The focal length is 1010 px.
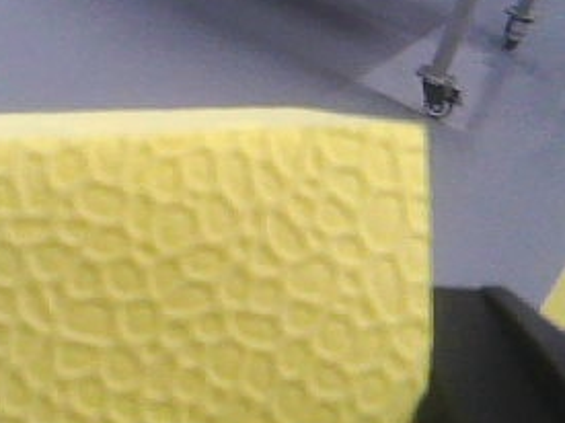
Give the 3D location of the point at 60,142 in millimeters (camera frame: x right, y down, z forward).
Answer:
(-19, -6, 86)

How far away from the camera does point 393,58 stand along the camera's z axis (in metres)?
2.859

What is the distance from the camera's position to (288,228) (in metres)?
0.093

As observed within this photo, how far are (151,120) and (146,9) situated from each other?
2.724 meters

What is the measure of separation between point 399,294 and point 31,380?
3.5 centimetres

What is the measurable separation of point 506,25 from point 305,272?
331.1 cm

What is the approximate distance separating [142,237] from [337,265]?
1.8 cm

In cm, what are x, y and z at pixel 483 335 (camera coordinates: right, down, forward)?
(1.9, 1.2, 10.5)

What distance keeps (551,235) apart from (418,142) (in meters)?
2.244

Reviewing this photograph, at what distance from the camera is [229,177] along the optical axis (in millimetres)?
90

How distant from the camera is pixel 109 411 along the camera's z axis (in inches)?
3.55

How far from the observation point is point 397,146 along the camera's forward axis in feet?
0.323

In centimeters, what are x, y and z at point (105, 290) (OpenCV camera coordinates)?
(-1.5, 0.7, 8.8)

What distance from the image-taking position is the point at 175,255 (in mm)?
89

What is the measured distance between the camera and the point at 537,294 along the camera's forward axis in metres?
2.079

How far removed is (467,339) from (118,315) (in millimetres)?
35

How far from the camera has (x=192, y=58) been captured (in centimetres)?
254.6

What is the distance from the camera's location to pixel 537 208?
7.746 ft
